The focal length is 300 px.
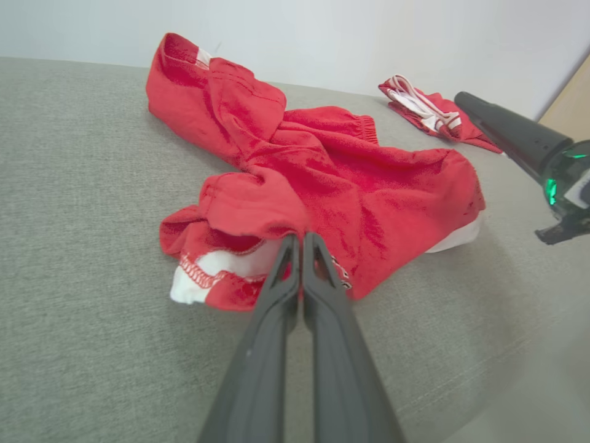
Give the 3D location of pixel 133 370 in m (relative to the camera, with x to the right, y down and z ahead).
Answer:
(-0.080, 0.074, 0.142)

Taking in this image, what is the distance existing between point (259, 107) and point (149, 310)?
0.183 m

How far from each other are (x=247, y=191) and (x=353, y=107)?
1.244 feet

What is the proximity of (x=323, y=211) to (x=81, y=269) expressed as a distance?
6.18 inches

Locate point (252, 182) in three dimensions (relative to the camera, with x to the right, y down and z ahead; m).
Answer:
(-0.023, -0.022, 0.166)

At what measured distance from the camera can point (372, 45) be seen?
726 millimetres

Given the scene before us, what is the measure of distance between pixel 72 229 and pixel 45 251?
0.76 inches

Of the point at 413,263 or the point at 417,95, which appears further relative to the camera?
the point at 417,95

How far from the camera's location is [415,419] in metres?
0.175

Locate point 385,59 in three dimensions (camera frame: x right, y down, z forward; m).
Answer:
(0.232, -0.416, 0.767)

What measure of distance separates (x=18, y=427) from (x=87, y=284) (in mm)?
70

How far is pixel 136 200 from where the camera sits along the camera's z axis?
208 mm

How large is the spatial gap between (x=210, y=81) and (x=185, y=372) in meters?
0.221

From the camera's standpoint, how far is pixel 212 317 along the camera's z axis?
17.1 cm

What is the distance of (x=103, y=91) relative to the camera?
30.4 cm

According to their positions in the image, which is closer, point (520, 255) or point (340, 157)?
point (340, 157)

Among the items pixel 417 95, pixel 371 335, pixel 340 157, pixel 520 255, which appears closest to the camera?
pixel 371 335

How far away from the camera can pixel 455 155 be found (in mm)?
262

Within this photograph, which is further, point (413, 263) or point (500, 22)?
point (500, 22)

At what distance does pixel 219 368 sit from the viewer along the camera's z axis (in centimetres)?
15.5

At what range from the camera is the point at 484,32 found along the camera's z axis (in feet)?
2.737

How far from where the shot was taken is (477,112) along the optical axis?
0.696ft

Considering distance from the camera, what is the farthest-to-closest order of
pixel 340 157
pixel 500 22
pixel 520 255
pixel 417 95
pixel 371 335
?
pixel 500 22, pixel 417 95, pixel 520 255, pixel 340 157, pixel 371 335
